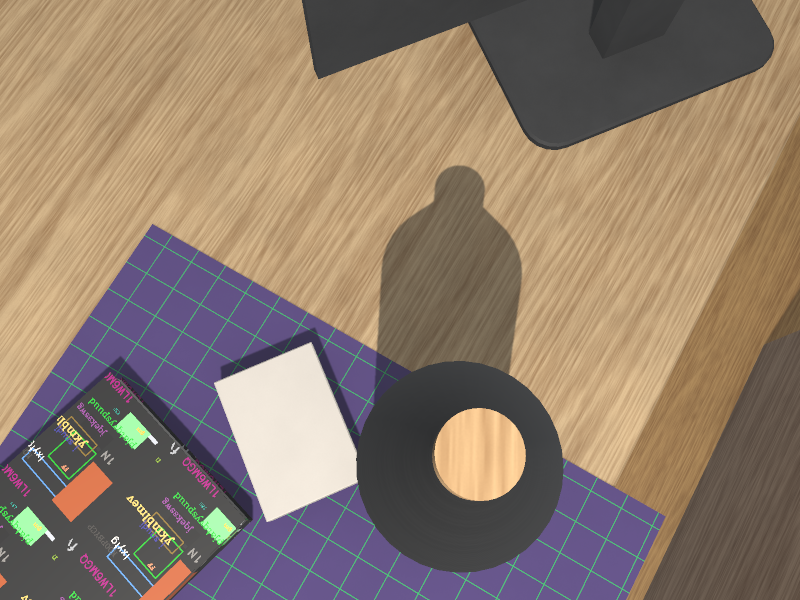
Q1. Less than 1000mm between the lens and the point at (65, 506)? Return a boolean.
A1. True

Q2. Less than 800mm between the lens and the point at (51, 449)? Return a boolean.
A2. True

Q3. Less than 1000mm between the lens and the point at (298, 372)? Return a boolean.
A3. True

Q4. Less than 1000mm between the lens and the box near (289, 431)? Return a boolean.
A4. True

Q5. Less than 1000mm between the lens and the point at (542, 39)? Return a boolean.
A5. True

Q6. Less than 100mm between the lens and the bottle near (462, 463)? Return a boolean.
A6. False

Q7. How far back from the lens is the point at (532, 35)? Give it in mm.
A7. The depth of the point at (532, 35) is 639mm.

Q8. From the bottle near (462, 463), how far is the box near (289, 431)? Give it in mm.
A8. Straight-line distance, the bottle near (462, 463) to the box near (289, 431): 301mm.

